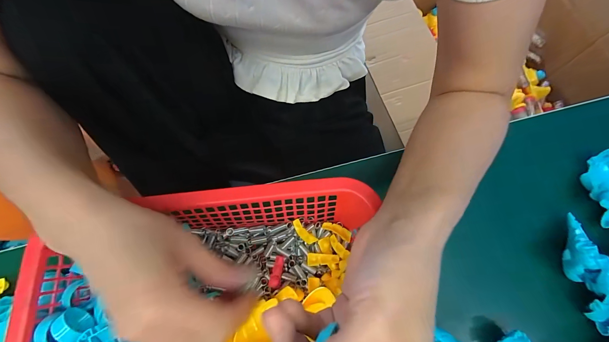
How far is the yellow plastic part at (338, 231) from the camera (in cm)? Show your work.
Edges: (323, 222), (351, 238)
Physical size ≈ 3.1 cm
Size in pixels = √((351 - 323)² + (238 - 222)²) = 32 px
Focal length ≈ 260 px
Distance from the camera = focal length × physical size / size in pixels = 260 × 3.1 / 32 = 25.2 cm
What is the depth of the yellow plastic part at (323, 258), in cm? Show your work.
Edges: (306, 259), (339, 259)
Physical size ≈ 3.1 cm
Size in pixels = 339 - 306 = 33 px
Distance from the camera = focal length × physical size / size in pixels = 260 × 3.1 / 33 = 24.4 cm
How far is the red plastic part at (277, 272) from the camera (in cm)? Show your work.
Edges: (280, 255), (273, 289)
Physical size ≈ 3.4 cm
Size in pixels = √((280 - 273)² + (289 - 255)²) = 35 px
Distance from the camera = focal length × physical size / size in pixels = 260 × 3.4 / 35 = 25.3 cm
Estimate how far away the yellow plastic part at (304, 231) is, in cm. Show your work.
Edges: (292, 221), (314, 243)
Physical size ≈ 2.9 cm
Size in pixels = √((314 - 292)² + (243 - 221)²) = 31 px
Distance from the camera = focal length × physical size / size in pixels = 260 × 2.9 / 31 = 24.3 cm
